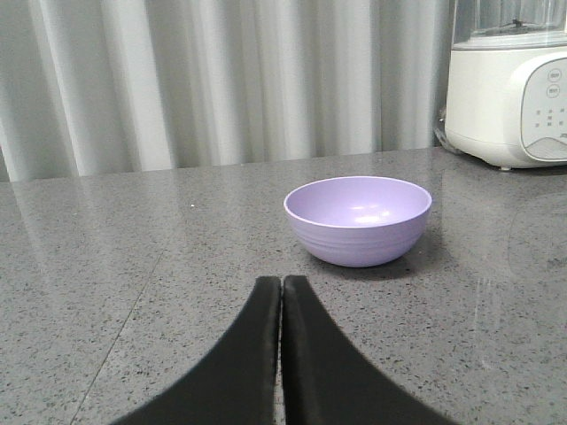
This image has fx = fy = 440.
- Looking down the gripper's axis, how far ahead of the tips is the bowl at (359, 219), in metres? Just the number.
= 0.323
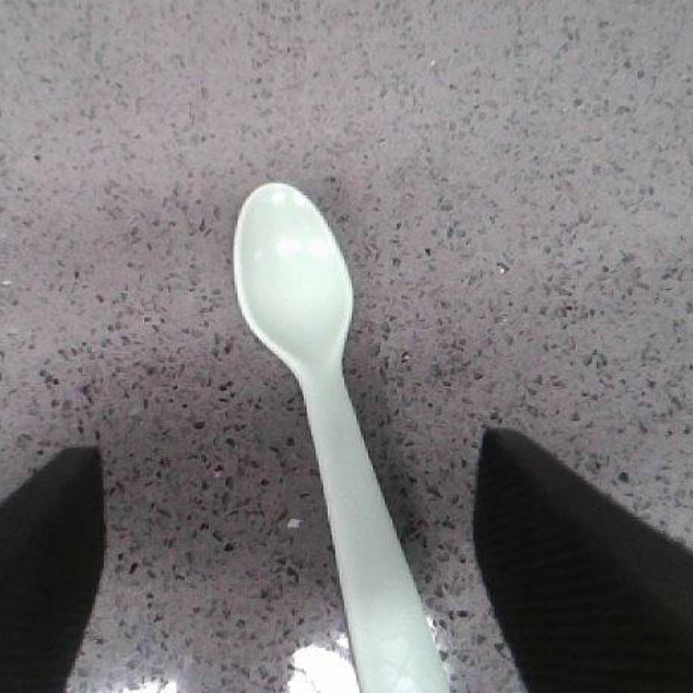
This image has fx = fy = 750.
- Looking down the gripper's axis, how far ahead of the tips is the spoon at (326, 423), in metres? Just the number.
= 0.090
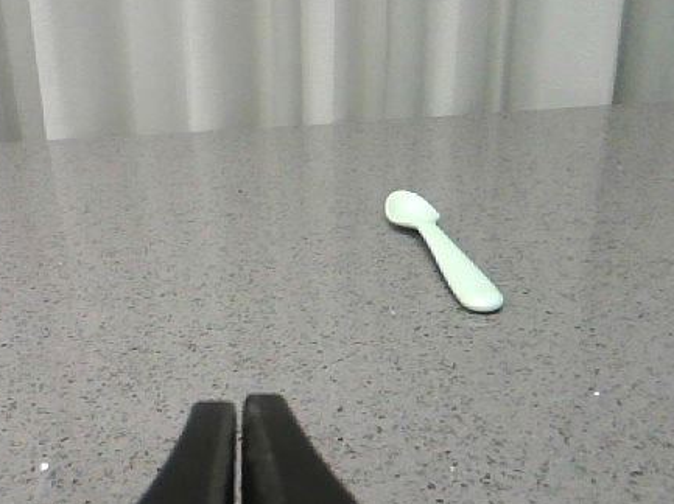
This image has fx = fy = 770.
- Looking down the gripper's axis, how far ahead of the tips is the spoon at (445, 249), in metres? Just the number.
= 0.316
